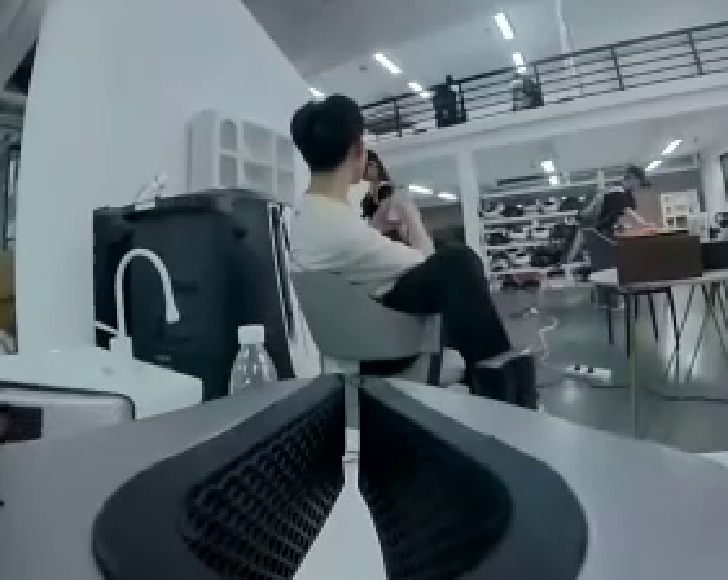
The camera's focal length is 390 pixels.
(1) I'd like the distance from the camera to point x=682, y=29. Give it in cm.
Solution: About 395.7 cm.
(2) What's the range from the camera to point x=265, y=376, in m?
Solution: About 0.498 m.
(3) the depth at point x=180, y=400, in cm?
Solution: The depth is 87.6 cm.
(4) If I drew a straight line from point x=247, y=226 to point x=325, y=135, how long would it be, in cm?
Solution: Straight line: 54.6 cm.
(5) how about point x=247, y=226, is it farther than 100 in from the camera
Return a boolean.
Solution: False
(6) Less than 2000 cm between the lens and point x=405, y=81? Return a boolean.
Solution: True
